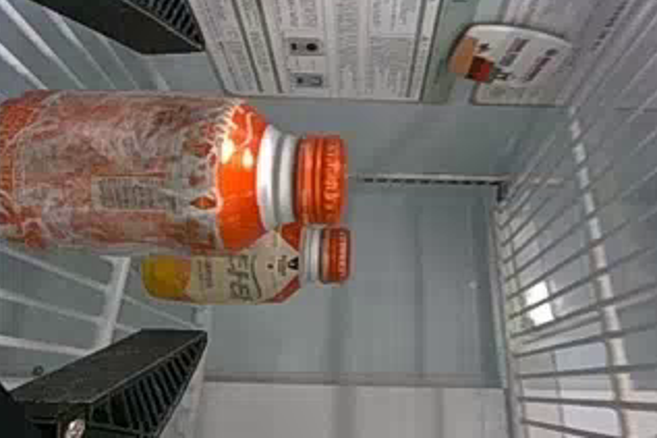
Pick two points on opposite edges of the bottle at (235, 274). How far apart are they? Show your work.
Physical span ≈ 12.7 cm
Opposite edges: (152, 294), (350, 248)
Span in the image = √((350 − 152)² + (294 − 248)²) = 203 px
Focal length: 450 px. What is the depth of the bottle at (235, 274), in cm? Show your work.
Distance from the camera = focal length × physical span / span in the image = 450 × 12.7 / 203 = 28.2 cm
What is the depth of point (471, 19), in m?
0.260
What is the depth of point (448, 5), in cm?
25.1
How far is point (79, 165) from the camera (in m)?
0.154
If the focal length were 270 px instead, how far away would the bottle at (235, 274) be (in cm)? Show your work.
Distance from the camera = focal length × physical span / span in the image = 270 × 12.7 / 203 = 16.9 cm
